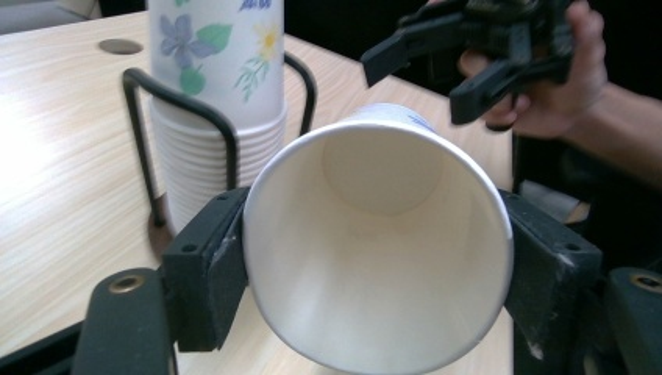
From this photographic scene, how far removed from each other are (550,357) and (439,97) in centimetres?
55.6

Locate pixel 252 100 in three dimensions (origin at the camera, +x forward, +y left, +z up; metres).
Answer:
(0.160, 0.038, 0.041)

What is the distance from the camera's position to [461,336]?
0.079 meters

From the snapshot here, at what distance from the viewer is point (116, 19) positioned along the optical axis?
0.496 metres

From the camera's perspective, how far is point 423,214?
12.5 centimetres

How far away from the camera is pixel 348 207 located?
0.472ft

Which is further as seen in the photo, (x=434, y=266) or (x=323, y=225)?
(x=323, y=225)

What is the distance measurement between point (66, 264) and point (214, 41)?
0.575 ft

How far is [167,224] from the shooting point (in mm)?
237

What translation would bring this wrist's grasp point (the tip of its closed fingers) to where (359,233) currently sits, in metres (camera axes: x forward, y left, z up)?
(0.014, -0.001, -0.010)

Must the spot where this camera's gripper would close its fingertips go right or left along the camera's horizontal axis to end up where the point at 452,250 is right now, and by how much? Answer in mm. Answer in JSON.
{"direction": "right", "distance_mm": 24}

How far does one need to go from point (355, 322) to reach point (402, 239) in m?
0.038

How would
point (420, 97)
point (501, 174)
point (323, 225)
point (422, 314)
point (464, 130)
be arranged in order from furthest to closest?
point (420, 97), point (464, 130), point (501, 174), point (323, 225), point (422, 314)

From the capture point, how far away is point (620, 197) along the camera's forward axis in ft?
1.274

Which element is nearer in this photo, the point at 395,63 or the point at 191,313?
the point at 191,313

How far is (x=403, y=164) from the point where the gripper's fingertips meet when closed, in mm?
31

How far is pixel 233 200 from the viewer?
0.281ft

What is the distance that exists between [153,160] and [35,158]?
84 millimetres

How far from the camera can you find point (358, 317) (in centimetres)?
9.4

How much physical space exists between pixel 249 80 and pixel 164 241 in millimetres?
135

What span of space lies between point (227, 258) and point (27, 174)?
27.5 cm

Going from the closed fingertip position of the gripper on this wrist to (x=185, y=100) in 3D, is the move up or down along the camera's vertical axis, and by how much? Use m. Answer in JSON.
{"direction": "up", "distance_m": 0.044}

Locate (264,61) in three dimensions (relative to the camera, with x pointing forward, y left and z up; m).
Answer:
(0.154, 0.030, 0.058)

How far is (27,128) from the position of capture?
0.289m

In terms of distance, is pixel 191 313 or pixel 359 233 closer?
pixel 191 313

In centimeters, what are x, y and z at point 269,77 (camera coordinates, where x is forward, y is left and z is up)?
(16.1, 3.0, 5.3)

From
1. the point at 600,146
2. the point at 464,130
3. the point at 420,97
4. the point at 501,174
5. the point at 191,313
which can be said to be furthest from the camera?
the point at 420,97
